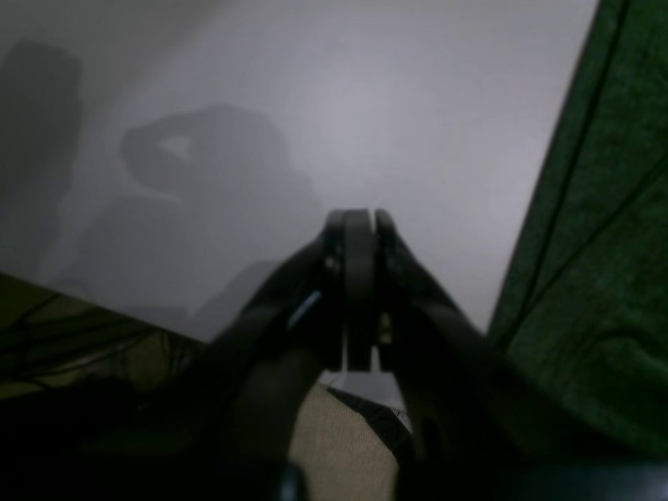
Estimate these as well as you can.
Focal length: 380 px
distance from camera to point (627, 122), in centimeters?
18.1 cm

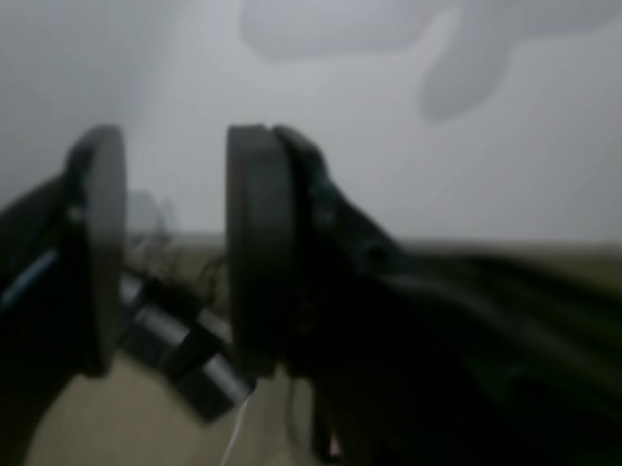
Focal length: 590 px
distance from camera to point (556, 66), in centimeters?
18.9 cm

